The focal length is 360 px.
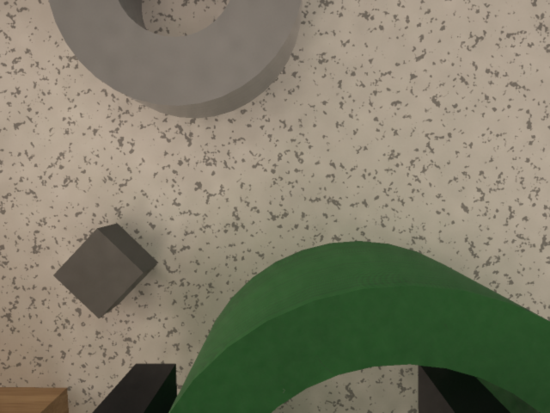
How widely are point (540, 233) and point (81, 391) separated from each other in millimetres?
157

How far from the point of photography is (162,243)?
0.115 meters

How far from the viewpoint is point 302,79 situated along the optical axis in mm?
110

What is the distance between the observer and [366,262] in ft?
0.276

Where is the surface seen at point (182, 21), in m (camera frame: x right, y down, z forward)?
(-0.028, -0.057, 0.110)

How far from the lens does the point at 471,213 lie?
11.1 centimetres

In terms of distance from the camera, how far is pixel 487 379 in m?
0.066

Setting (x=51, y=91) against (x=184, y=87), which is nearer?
(x=184, y=87)

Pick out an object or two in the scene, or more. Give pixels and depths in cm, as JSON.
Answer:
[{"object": "block", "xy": [106, 268], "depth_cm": 10.3}]

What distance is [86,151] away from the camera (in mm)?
114

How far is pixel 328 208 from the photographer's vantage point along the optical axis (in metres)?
0.112

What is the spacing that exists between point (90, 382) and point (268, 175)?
91 millimetres

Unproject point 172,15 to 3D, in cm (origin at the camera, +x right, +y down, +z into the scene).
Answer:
(-3.2, -5.9, 11.0)

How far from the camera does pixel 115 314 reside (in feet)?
0.385

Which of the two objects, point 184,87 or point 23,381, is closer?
point 184,87

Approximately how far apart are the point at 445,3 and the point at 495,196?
6.0cm
